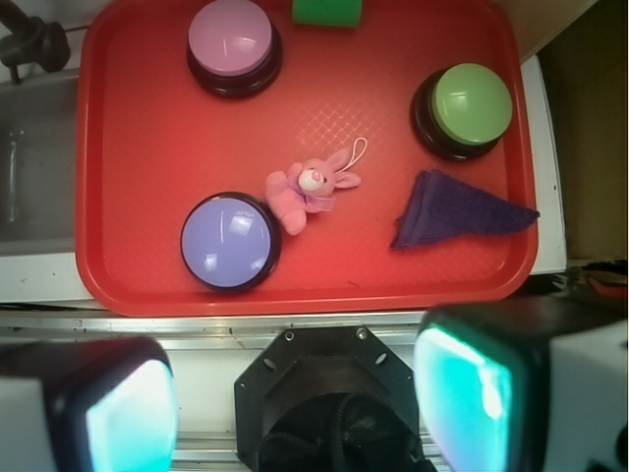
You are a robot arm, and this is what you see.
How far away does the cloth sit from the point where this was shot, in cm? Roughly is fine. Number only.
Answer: 28
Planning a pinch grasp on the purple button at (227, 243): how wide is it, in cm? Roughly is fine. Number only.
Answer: 9
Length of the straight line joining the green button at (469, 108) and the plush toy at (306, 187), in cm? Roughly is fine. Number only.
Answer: 16
